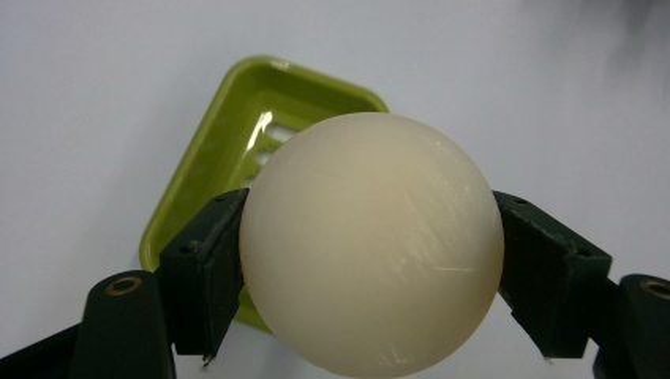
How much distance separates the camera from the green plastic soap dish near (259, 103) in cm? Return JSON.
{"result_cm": 20.6}
